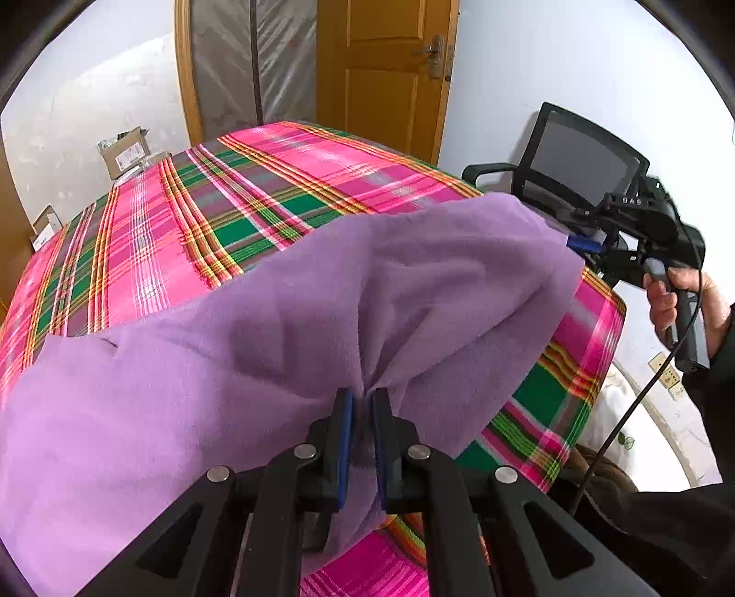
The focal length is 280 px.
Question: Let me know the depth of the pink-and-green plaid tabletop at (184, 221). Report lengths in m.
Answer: Approximately 0.257 m

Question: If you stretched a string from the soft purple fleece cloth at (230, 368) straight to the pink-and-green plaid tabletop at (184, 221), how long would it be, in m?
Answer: Approximately 0.226 m

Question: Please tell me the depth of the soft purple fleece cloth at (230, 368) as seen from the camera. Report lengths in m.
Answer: Approximately 0.138 m

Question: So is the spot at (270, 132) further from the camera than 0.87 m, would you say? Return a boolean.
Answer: False

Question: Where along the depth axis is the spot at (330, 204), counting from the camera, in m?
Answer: Approximately 0.272 m

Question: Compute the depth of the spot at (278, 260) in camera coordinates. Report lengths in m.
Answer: Approximately 0.167 m

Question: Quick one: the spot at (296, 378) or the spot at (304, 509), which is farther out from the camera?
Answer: The spot at (296, 378)

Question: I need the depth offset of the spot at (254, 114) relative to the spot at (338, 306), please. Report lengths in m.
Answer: Approximately 1.065 m

